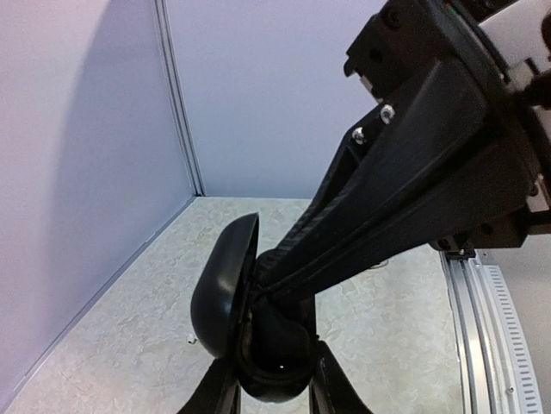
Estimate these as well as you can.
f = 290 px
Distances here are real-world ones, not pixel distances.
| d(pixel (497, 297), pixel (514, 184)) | 51.6 centimeters |
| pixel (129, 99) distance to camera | 68.0 centimeters |
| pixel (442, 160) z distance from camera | 6.3 centimeters |
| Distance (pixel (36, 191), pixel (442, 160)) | 63.4 centimeters |
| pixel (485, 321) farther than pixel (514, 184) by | 31.3 centimeters |
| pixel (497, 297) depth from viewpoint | 40.6 centimeters |
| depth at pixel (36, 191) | 44.6 centimeters |
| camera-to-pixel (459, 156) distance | 6.6 centimeters |
